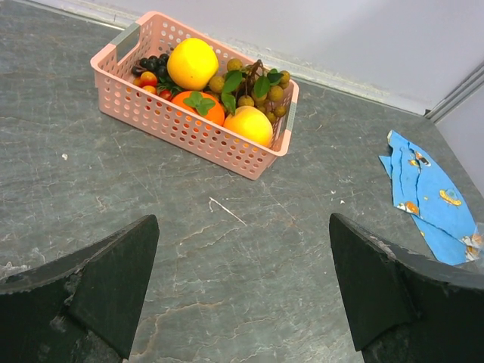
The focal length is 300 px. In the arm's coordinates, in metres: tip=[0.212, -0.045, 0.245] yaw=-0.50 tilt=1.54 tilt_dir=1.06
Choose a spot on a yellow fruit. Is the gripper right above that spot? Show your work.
Yellow fruit: at (192, 64)
Going straight down, the gripper lands at: (165, 321)
Gap right in the image ≈ -0.029 m (measured parallel to the ground, though from here the point appears right of the landing spot)
Gap up in the image ≈ 0.349 m
Image right, in the arm's axes = (cos(yaw), sin(yaw)) = (cos(-0.50), sin(-0.50)) = (0.878, -0.479)
Image up, in the arm's axes = (-sin(yaw), cos(yaw)) = (0.479, 0.878)
Move = gap right · image right + gap up · image up = -0.029 · (0.878, -0.479) + 0.349 · (0.479, 0.878) = (0.142, 0.320) m
New position = tip + move = (0.212, -0.045) + (0.142, 0.320) = (0.354, 0.275) m
Distance to move = √(0.142² + 0.320²) = 0.350 m
Lined up (within 0.02 m)? 0.350 ≥ 0.02, so no
